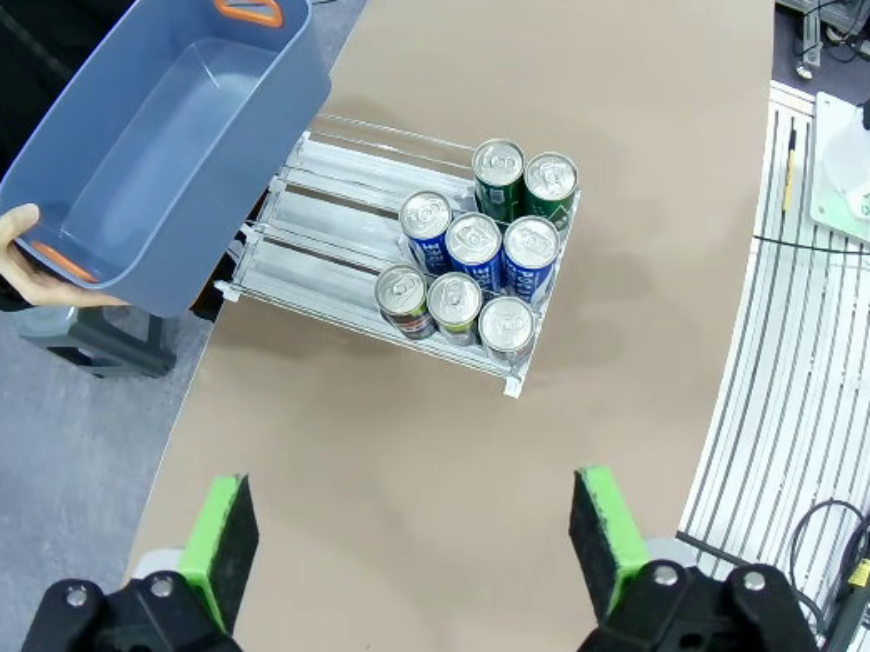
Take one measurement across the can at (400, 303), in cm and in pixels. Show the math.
Actual size ≈ 4.2 cm
Edges: (381, 308), (425, 298)
Size in pixels = √((425 − 381)² + (308 − 298)²) = 45 px
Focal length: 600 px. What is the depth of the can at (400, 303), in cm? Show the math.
Depth = focal length × actual size ÷ size in pixels = 600 × 4.2 ÷ 45 = 56.0 cm
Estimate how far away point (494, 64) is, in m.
0.759
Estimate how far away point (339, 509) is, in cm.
64.2
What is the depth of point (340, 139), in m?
0.762
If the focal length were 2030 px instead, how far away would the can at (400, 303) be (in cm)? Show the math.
Depth = focal length × actual size ÷ size in pixels = 2030 × 4.2 ÷ 45 = 189.5 cm
